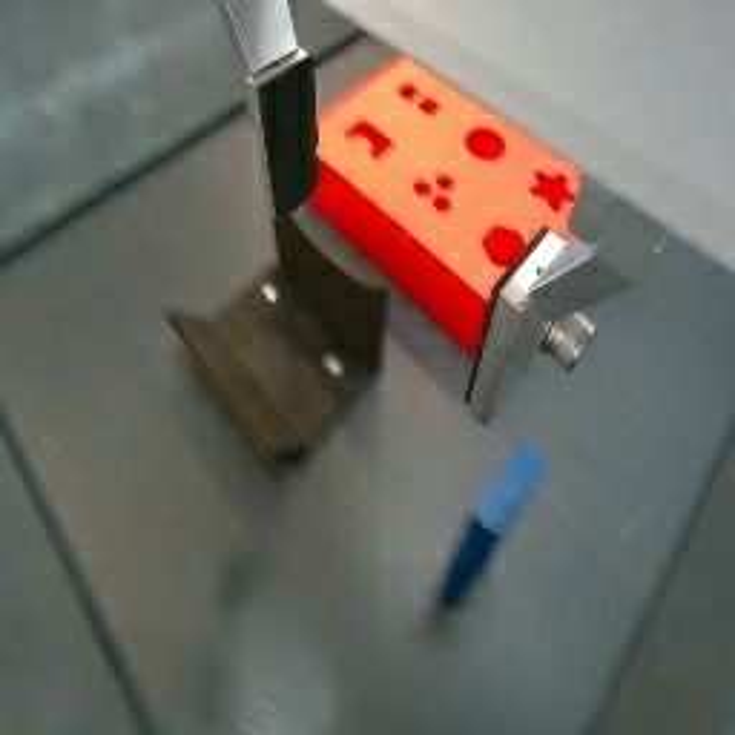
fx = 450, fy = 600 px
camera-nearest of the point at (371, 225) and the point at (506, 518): the point at (506, 518)
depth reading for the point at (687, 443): 32.5 centimeters
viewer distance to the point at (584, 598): 27.8 centimeters
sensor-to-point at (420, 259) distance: 34.7 centimeters
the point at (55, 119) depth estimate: 40.6 centimeters
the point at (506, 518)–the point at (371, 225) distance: 22.9 centimeters
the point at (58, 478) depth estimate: 30.7 centimeters
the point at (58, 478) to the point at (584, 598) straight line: 35.4 centimeters
